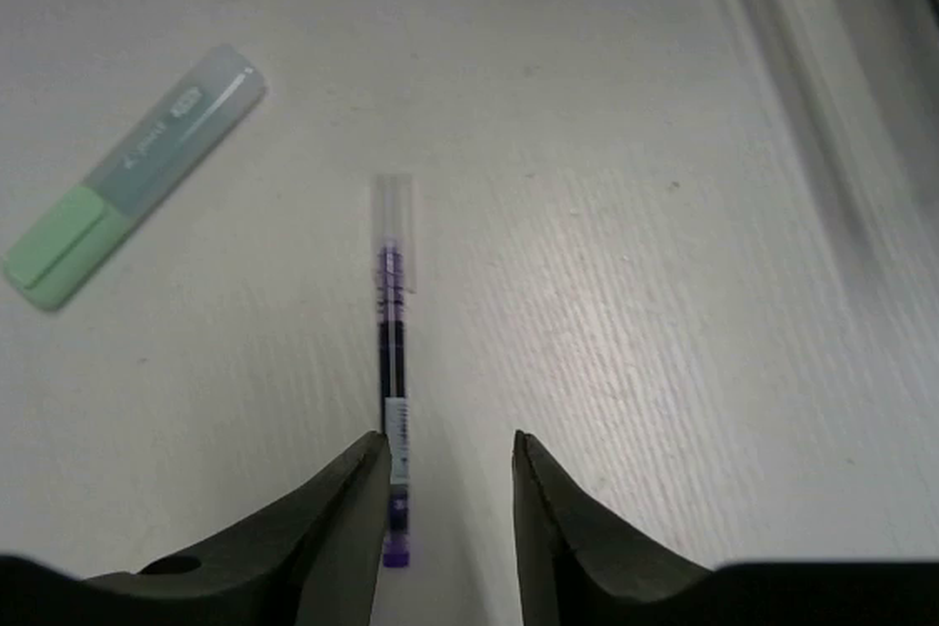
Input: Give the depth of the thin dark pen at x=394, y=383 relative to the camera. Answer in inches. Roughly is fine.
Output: That's 9 inches.
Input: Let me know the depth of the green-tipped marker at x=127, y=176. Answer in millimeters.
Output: 233 millimeters.
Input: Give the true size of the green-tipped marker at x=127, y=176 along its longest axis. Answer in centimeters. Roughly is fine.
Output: 12 centimeters or so.
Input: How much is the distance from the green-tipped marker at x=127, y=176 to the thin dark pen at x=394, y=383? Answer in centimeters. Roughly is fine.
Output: Straight line: 12 centimeters.
